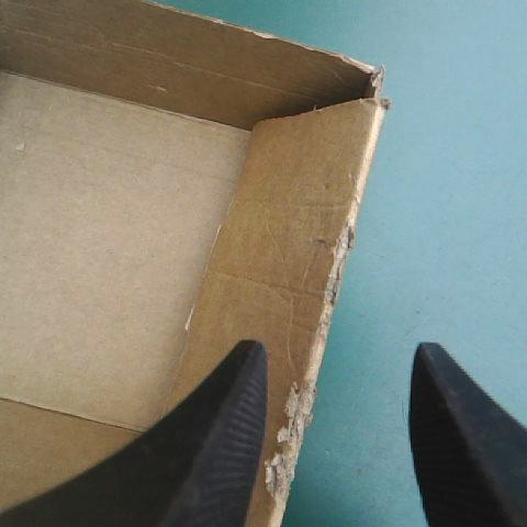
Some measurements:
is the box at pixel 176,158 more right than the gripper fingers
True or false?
false

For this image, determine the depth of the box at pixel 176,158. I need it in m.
0.302

